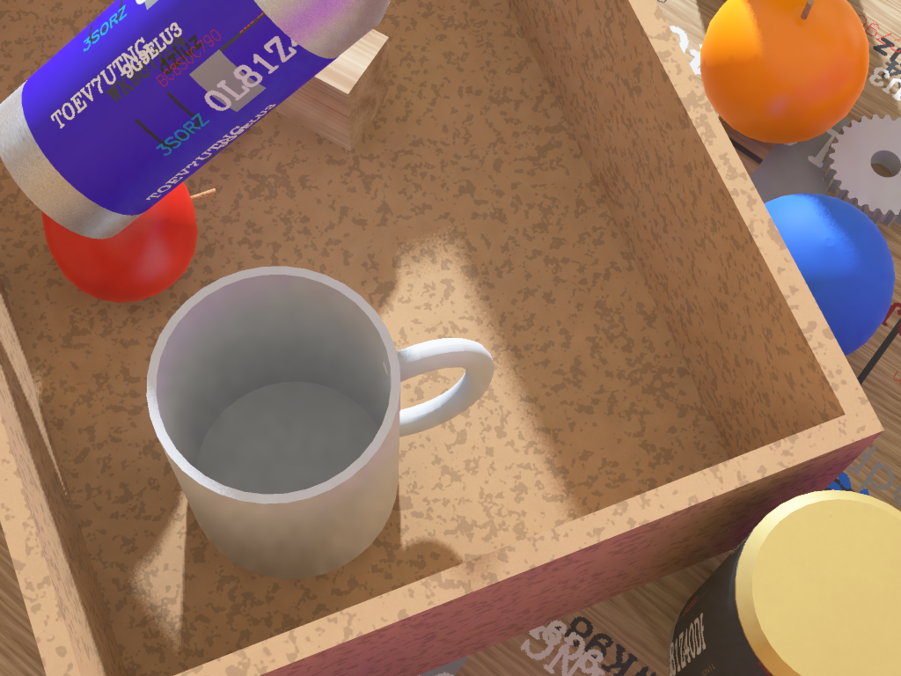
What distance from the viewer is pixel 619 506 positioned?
43.9 cm

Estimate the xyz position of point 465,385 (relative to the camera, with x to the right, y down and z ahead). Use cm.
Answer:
(0.6, 1.7, 52.3)

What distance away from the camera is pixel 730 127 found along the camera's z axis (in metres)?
0.629

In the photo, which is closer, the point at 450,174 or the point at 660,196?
the point at 660,196

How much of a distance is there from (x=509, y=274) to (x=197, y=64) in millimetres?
184

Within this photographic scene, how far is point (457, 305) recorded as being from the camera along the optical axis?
589 millimetres

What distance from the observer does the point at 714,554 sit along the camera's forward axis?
551mm

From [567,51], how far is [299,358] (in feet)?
0.547

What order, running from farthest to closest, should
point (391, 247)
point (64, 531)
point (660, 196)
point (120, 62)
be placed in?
1. point (391, 247)
2. point (660, 196)
3. point (64, 531)
4. point (120, 62)

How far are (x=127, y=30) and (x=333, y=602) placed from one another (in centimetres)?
22.0

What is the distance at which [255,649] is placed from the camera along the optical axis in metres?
0.419

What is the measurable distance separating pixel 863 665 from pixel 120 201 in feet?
0.911

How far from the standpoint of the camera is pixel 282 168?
60.9cm

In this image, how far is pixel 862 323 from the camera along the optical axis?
0.542m

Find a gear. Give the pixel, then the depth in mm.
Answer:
(859, 172), 610 mm

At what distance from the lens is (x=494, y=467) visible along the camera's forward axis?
0.564m

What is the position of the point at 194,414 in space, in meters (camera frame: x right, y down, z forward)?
(-0.093, 0.028, 0.533)

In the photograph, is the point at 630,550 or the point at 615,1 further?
the point at 615,1
